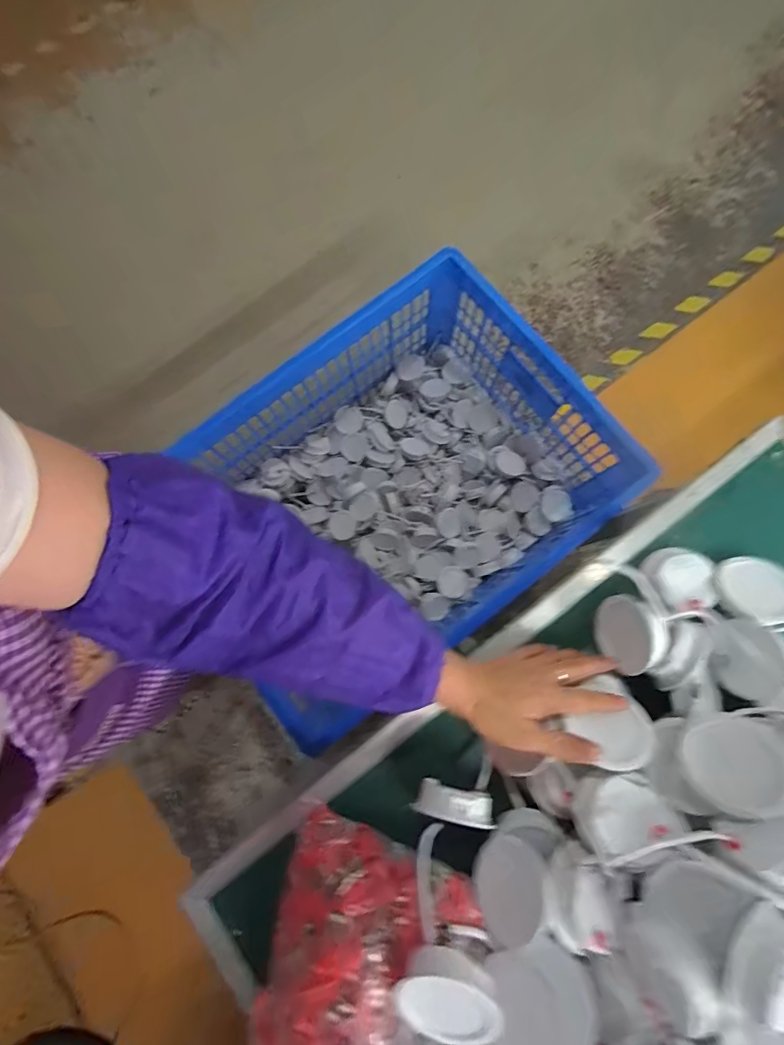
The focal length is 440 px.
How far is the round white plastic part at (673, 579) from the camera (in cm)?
44.8
